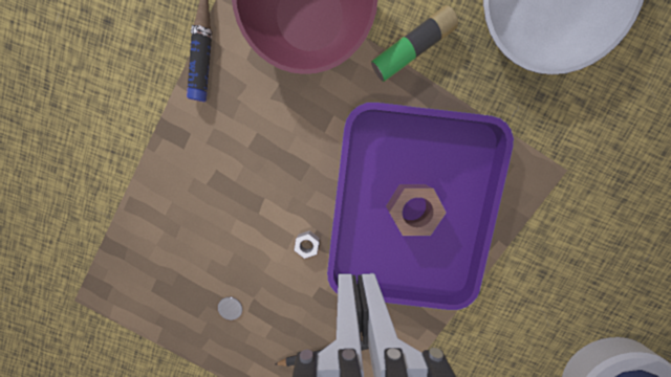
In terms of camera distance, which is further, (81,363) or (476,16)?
(81,363)

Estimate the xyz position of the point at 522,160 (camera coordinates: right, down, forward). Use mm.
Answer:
(158, -23, 227)

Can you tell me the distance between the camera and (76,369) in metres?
0.277

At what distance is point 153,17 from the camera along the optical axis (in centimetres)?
21.5

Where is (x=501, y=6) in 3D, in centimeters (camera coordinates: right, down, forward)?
(12.5, -13.7, 20.3)

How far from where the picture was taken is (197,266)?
0.252 m

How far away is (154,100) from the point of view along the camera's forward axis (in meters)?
0.227

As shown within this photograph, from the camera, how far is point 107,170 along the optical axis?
239mm

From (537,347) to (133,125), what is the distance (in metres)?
0.422

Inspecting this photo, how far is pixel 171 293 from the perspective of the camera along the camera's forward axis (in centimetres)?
25.8

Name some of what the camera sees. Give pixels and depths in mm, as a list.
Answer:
- marker [199,54]: 206 mm
- nut [302,248]: 241 mm
- coin [230,308]: 257 mm
- bowl [304,30]: 210 mm
- tray [437,163]: 226 mm
- battery [415,43]: 196 mm

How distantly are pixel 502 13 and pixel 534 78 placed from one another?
56mm

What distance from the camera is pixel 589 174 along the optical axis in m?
0.229

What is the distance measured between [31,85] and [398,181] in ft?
1.049

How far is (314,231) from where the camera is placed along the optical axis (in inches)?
9.57

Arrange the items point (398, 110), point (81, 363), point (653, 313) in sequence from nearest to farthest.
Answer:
1. point (398, 110)
2. point (653, 313)
3. point (81, 363)

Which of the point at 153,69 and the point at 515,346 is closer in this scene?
the point at 153,69

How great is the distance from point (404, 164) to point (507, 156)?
0.078 meters
